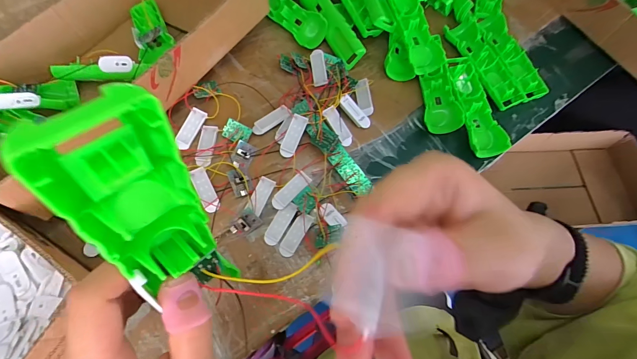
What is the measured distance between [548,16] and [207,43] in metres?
0.571

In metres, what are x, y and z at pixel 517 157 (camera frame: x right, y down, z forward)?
(0.550, -0.061, 0.883)

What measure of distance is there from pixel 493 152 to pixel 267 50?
36.7 cm

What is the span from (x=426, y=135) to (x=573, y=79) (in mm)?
262

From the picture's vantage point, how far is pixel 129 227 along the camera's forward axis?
12.8 centimetres

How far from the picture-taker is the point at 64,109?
41.4 cm

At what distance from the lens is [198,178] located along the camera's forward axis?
0.398 meters

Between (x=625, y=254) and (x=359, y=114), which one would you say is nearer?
(x=625, y=254)

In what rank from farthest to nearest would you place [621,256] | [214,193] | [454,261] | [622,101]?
[622,101], [214,193], [621,256], [454,261]

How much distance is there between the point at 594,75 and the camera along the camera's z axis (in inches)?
20.14

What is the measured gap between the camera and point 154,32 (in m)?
0.434

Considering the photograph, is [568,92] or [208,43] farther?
[568,92]

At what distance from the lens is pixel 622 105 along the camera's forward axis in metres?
0.770

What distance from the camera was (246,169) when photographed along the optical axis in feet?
1.356

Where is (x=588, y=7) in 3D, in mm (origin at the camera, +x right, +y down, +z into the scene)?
(439, -279, 520)

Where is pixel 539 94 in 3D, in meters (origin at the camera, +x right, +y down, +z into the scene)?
(0.338, -0.129, 0.487)

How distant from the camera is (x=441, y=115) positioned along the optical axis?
0.459 m

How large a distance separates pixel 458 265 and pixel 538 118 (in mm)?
486

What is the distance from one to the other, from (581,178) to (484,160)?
570mm

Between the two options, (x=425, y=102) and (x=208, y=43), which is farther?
(x=425, y=102)

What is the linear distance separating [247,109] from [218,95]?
44 mm

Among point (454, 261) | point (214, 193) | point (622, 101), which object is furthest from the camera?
point (622, 101)

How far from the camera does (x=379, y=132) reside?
464 mm
